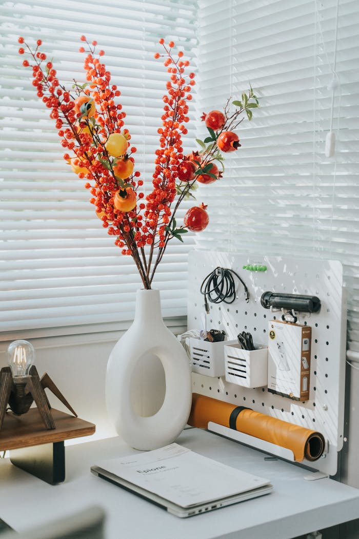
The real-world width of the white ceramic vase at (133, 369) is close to 0.16 m.
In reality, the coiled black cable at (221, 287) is 0.09 m wide.
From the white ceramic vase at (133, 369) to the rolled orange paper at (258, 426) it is 0.26 m.
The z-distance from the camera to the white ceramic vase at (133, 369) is 1.81 m.
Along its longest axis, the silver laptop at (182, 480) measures 0.31 m.
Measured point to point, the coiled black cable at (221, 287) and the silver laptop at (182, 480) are 0.47 m apart.
